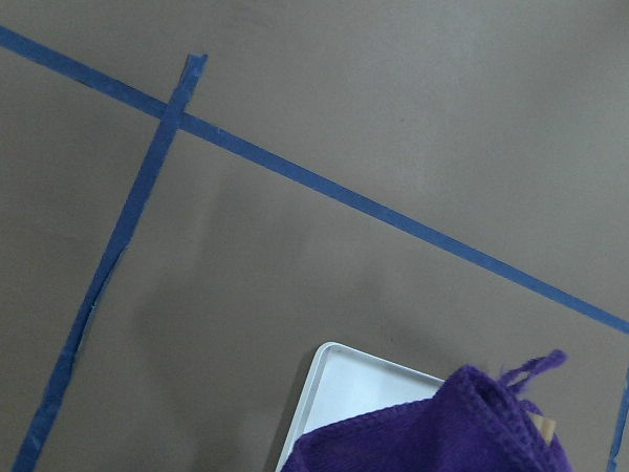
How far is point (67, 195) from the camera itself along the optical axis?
0.254 m

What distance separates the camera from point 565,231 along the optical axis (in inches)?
15.03

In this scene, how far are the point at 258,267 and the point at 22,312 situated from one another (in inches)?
4.82

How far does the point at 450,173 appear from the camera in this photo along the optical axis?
344mm

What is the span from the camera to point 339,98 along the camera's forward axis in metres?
0.315

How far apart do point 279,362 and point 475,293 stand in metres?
0.151

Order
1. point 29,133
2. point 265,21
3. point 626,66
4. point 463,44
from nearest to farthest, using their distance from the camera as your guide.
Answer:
point 29,133 < point 265,21 < point 463,44 < point 626,66

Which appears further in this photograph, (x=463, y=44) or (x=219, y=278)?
(x=463, y=44)

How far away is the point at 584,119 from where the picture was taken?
0.397m

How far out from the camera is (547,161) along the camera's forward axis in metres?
0.379

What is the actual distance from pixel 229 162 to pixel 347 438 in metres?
0.168

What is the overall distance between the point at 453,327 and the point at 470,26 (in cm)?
21.9

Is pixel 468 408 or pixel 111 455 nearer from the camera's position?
pixel 468 408

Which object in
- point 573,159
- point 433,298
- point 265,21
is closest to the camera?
point 265,21

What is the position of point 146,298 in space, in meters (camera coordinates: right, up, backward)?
(-0.091, -0.034, -0.265)

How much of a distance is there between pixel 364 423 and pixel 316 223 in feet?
0.457

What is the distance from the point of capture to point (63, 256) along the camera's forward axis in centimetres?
25.2

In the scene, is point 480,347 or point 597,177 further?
point 597,177

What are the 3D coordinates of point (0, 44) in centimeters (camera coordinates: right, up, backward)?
(-15.9, 9.7, -24.7)

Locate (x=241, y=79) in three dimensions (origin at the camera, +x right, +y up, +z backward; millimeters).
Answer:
(-43, 93, -292)

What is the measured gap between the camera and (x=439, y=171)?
0.341m

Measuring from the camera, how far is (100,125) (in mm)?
262

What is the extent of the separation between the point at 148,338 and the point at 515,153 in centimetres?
28.8
